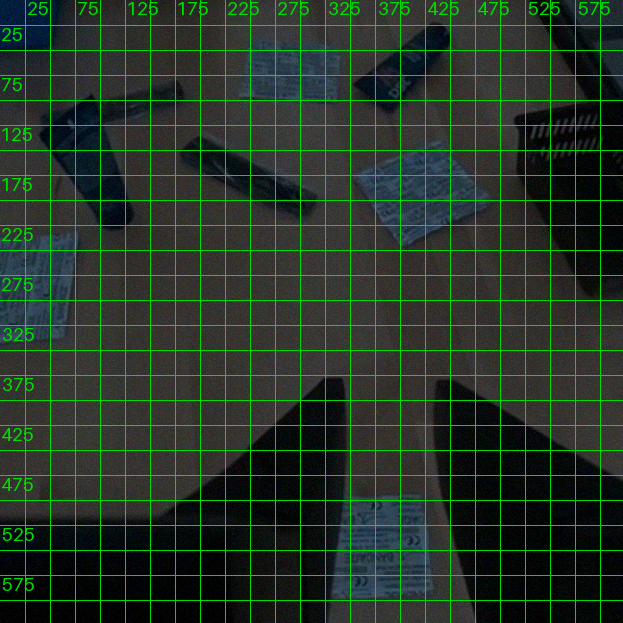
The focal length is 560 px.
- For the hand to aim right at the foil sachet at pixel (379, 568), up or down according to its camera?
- down
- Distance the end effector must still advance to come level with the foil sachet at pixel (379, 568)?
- about 0.155 m
